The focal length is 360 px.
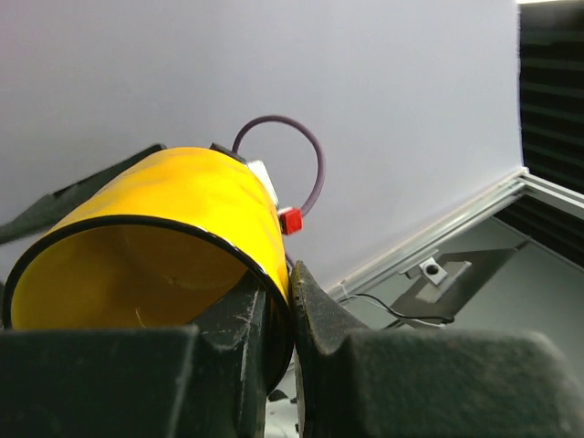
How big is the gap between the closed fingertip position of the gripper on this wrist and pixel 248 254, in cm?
4.6

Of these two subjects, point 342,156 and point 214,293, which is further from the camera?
point 342,156

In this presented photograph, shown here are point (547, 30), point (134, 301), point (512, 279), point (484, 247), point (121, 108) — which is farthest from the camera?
point (484, 247)

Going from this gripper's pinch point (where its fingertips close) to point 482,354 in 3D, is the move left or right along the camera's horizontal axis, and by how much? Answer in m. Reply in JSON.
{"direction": "right", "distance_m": 0.020}

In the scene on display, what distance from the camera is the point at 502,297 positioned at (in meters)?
2.494

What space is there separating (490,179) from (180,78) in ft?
2.212

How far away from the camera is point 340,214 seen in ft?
2.332

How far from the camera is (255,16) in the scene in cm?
49.6

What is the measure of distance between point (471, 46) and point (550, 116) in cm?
200.0

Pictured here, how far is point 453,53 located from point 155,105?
0.503 meters

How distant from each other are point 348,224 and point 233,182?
23.80 inches

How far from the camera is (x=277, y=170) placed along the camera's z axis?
621 millimetres

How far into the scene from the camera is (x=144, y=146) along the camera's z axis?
552mm

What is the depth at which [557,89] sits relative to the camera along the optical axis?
197.2 cm

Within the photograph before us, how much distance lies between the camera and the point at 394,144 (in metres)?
0.666

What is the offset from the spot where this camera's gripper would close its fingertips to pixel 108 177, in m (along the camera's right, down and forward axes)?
(-0.124, -0.050, 0.103)

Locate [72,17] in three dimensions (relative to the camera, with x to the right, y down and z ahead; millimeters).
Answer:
(-276, -264, 458)

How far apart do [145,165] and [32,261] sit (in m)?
0.054

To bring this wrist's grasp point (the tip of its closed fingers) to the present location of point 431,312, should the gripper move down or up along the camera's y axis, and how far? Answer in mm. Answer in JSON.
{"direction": "down", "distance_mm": 154}

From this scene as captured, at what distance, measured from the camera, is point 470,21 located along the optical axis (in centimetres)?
59.3

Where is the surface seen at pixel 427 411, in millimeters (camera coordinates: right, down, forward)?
(12, 16, 30)

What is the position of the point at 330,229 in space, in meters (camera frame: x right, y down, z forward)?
(0.091, 0.016, 0.722)

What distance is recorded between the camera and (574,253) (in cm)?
247.5

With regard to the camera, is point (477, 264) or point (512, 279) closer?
point (477, 264)

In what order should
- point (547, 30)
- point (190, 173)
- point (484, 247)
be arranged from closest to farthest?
point (190, 173) < point (547, 30) < point (484, 247)

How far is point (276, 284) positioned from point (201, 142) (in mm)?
491

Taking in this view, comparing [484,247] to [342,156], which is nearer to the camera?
[342,156]
